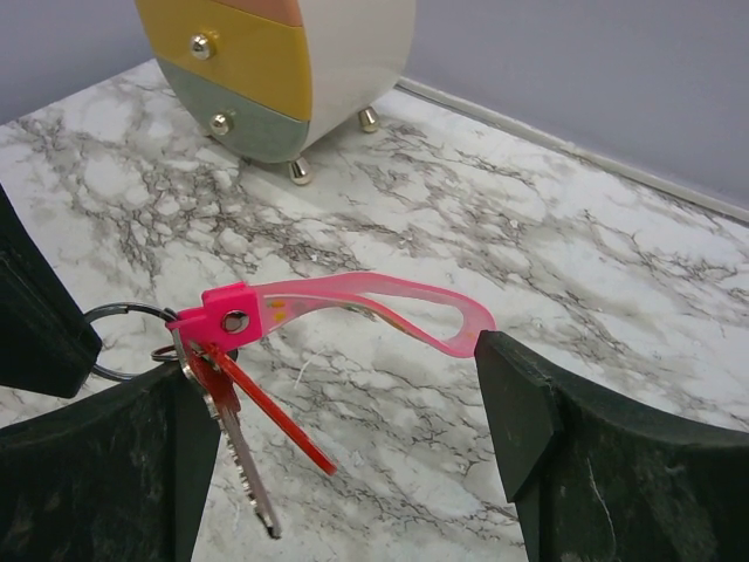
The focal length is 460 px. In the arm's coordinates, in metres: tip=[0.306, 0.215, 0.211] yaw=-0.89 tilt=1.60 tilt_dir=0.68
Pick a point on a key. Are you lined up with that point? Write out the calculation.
Key: at (212, 381)
Where the gripper would land if lowered vertically: (359, 513)
Error right in the picture ≈ -0.038 m
Error up in the picture ≈ -0.022 m (measured parallel to the ground, though from here the point appears above the landing spot)
Picture right, in the arm's axes = (cos(yaw), sin(yaw)) = (cos(-0.89), sin(-0.89)) = (0.629, -0.777)
Picture up, in the arm's axes = (-sin(yaw), cos(yaw)) = (0.777, 0.629)
Move = error right × picture right + error up × picture up = -0.038 × (0.629, -0.777) + (-0.022) × (0.777, 0.629) = (-0.041, 0.016) m
Target = tip + move = (0.306, 0.215) + (-0.041, 0.016) = (0.265, 0.231) m
Length of the move = √((-0.041)² + 0.016²) = 0.044 m
Lined up (within 0.02 m)? 0.044 ≥ 0.02, so no
